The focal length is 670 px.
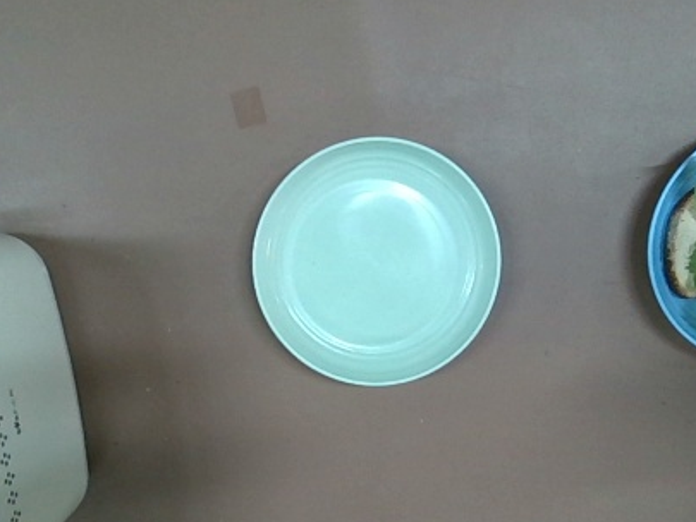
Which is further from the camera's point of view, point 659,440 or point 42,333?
point 659,440

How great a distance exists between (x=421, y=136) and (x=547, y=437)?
0.917 ft

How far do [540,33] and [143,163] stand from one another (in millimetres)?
337

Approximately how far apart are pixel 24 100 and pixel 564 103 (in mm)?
437

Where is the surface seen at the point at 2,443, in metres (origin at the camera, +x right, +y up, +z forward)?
(-0.221, -0.117, 0.409)

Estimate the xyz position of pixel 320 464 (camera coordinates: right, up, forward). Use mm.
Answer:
(-24, -178, 568)

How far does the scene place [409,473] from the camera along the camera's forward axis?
0.57 meters

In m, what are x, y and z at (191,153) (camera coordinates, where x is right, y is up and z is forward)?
(-0.128, 0.087, 0.549)

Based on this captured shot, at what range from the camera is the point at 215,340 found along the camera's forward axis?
55.9 cm

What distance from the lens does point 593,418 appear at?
57.4cm

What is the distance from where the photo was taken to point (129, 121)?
546 mm

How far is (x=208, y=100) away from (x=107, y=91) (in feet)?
0.27

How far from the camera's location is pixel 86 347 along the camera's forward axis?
555mm

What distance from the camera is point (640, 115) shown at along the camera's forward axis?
0.56 meters

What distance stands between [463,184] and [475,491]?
0.27 meters

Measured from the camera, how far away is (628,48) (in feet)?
1.83

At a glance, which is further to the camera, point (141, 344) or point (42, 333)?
point (141, 344)

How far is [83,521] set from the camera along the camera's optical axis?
0.56 metres

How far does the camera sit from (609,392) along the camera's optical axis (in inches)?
22.57

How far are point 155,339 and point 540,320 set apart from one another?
32.7 cm
